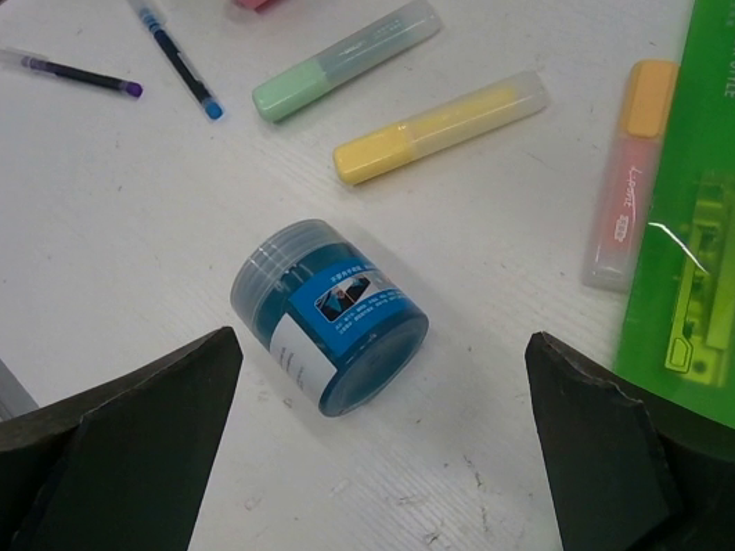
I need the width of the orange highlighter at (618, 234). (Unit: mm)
23
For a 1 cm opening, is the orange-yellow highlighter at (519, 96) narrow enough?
No.
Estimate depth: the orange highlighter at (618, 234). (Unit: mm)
252
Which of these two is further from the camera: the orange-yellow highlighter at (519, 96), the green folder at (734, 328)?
orange-yellow highlighter
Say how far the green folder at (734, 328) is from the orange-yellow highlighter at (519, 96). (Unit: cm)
15
